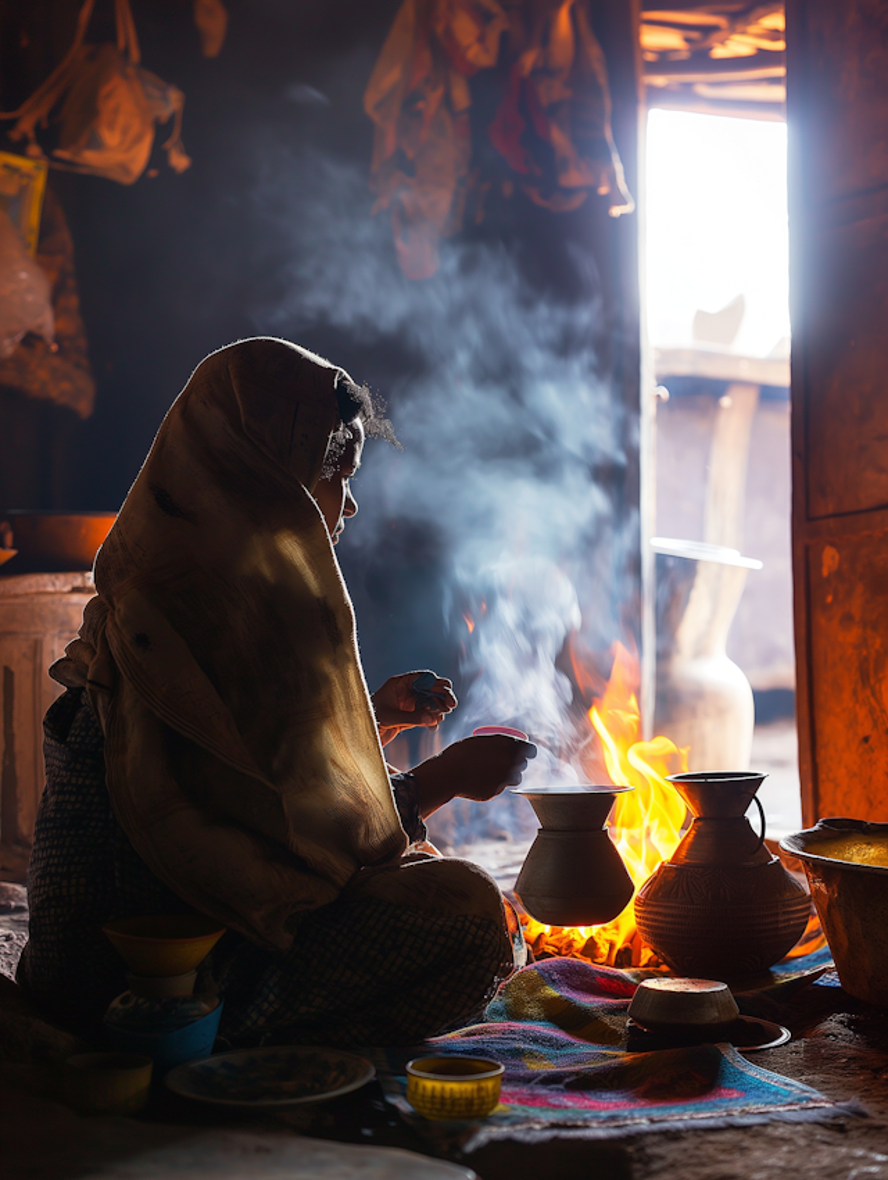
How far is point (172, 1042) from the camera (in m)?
2.049
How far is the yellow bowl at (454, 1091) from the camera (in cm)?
195.9
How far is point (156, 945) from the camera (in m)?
2.051
